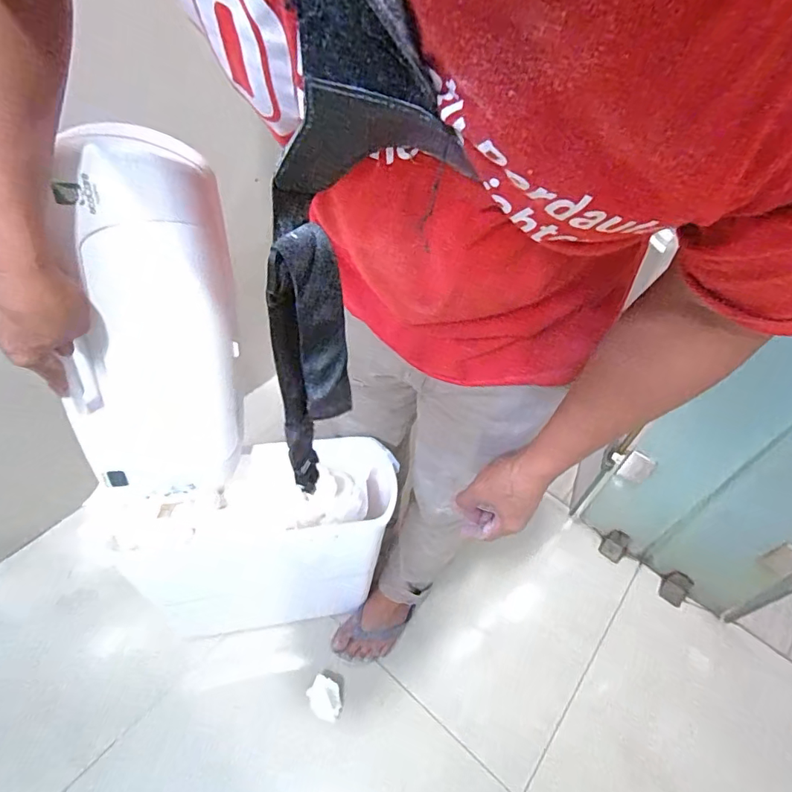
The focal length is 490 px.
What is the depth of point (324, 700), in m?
0.910
